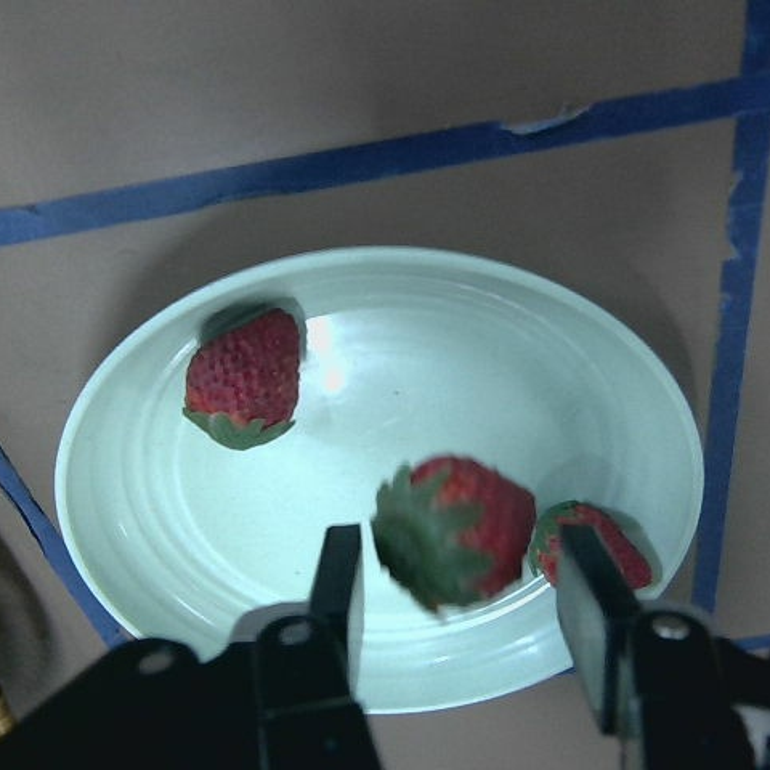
How wide does the hand have to open to take the strawberry at <451, 525> in centimetres? Roughly is fine. -> 3 cm
Depth comparison between the plate and the strawberry at <451, 525>: which is farther? -> the plate
